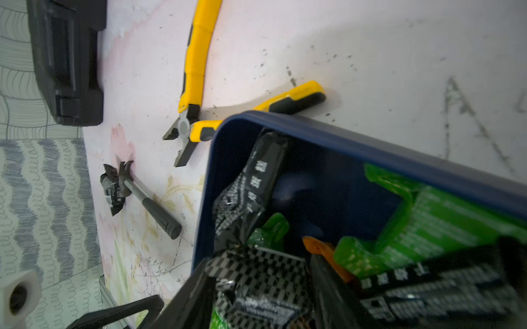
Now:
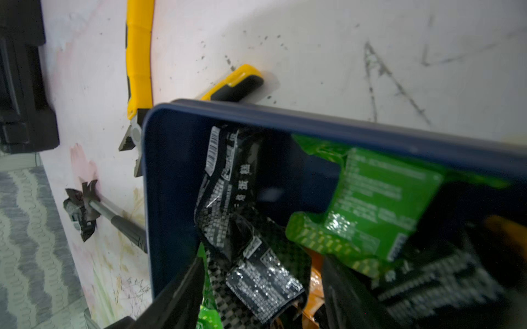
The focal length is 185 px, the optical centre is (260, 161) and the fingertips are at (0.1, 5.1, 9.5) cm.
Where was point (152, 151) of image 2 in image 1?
[217, 154]
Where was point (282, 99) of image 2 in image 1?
[342, 119]
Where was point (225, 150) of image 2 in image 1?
[280, 162]
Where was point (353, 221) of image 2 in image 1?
[411, 259]
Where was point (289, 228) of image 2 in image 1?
[338, 251]
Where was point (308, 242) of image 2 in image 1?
[353, 268]
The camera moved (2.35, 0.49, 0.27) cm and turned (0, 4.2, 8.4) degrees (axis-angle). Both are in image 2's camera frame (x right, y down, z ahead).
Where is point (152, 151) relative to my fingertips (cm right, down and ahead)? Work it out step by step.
Match in image 1: (217, 154)
Lens distortion: small
Without the rotation = (217, 154) rotated by (0, -4.2, -8.4) degrees = (202, 161)
Shift in x = 202 - 152 = 50 px
Pixels from centre = 202 - 260 = -58 px
Depth = (focal length · move right - pixels from centre · move ahead) / shift = (185 · 2.35 - (-58) · 0.27) / 50 = (434.75 - (-15.66)) / 50 = 450.41 / 50 = 9.0 cm
Right of the camera = (x - centre x) · depth / focal length = (152 - 260) · 9.0 / 185 = -5.3 cm
Down from the camera = (y - centre y) · depth / focal length = (151 - 161) · 9.0 / 185 = -0.5 cm
From the fingertips = (right, down, depth) - fingertips = (-5.3, -0.5, 9.0) - (0.1, 5.1, 9.5) = (-5.4, -5.6, -0.5) cm
Would the fingertips close on that exact spot? no
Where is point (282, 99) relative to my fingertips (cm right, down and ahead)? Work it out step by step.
Match in image 1: (342, 119)
Lens distortion: small
Without the rotation = (342, 119) rotated by (0, -4.2, -8.4) degrees = (320, 110)
Shift in x = 320 - 282 = 38 px
Pixels from centre = 320 - 260 = 60 px
Depth = (focal length · move right - pixels from centre · move ahead) / shift = (185 · 2.35 - 60 · 0.27) / 38 = (434.75 - 16.2) / 38 = 418.55 / 38 = 11.0 cm
Right of the camera ≈ 1.3 cm
Down from the camera ≈ -3.4 cm
From the fingertips = (right, down, depth) - fingertips = (1.3, -3.4, 11.0) - (0.1, 5.1, 9.5) = (1.2, -8.5, 1.5) cm
Would the fingertips close on that exact spot? no
